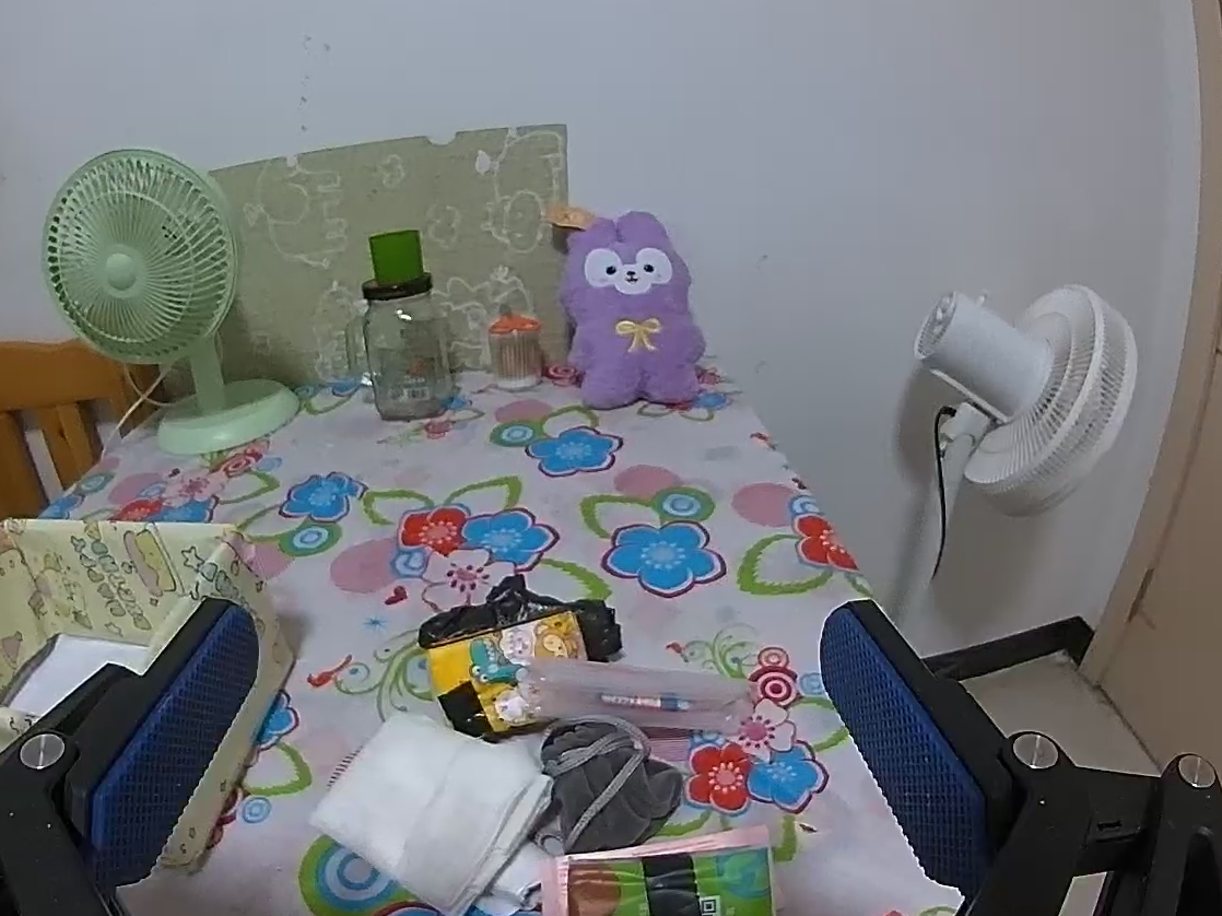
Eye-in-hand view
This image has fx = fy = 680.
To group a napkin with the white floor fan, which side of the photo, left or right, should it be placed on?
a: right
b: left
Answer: a
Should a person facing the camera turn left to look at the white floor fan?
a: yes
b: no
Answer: a
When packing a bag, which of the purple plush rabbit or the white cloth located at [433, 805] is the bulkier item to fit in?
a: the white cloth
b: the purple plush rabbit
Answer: b
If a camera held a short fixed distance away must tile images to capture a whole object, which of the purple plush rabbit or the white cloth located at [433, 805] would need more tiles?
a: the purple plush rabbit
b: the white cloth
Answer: a
